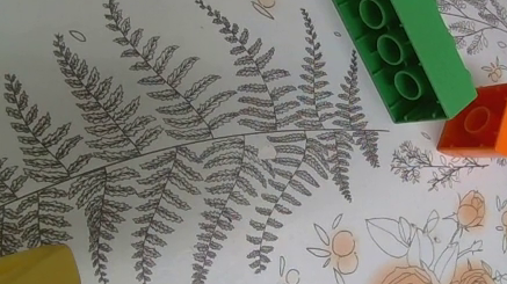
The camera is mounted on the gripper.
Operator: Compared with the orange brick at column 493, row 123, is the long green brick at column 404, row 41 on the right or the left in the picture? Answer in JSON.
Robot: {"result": "left"}
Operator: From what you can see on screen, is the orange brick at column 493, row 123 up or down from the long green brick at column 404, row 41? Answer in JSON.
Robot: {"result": "down"}
